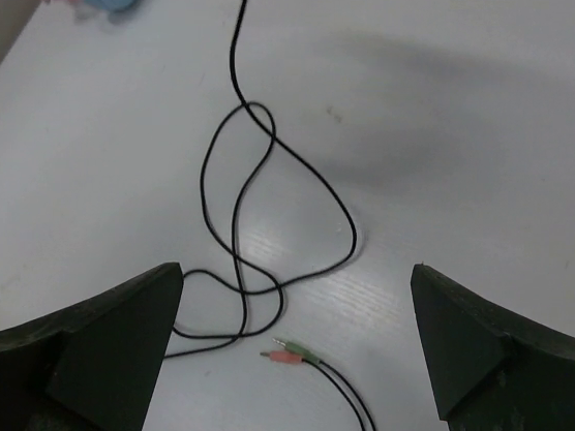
As far as I can tell, the surface at column 24, row 338 is 8.0 centimeters from the camera.
Straight-line distance, the surface at column 560, row 386 to the surface at column 24, row 338: 9.5 centimeters.
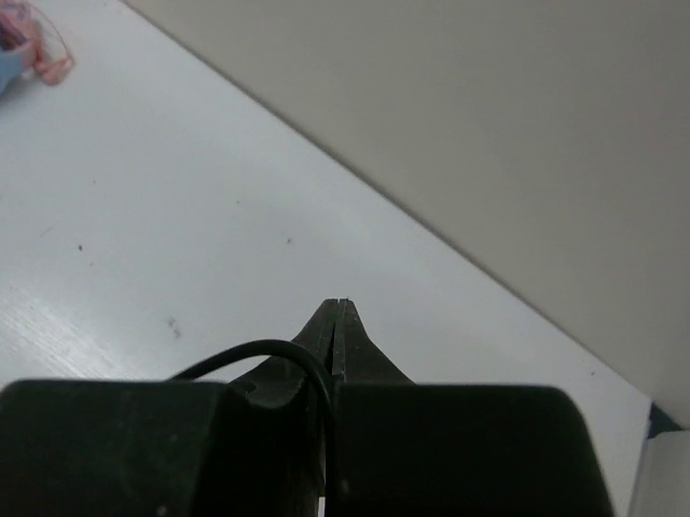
As far as I can tell, the surface at column 588, row 382 is 56.2 centimeters from the camera.
Straight-line distance, the surface at column 562, row 302 to the surface at column 651, row 211: 18.4 centimeters.
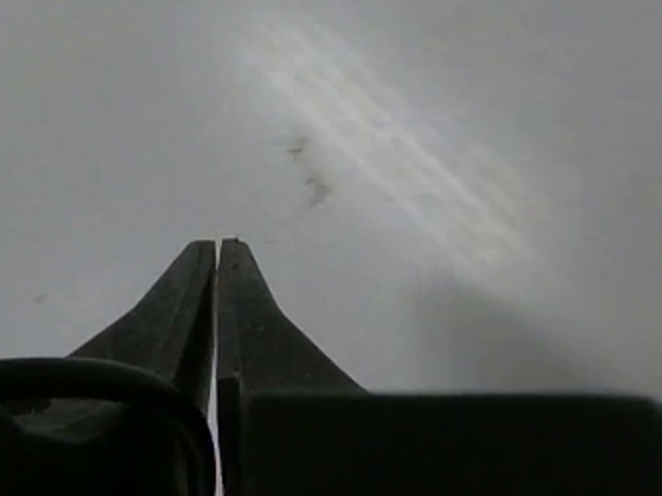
As far as I can tell, the surface at column 413, row 317 is 23.2 centimeters from the camera.
Straight-line distance, the surface at column 127, row 63 to the surface at column 341, row 35: 8.2 centimeters.
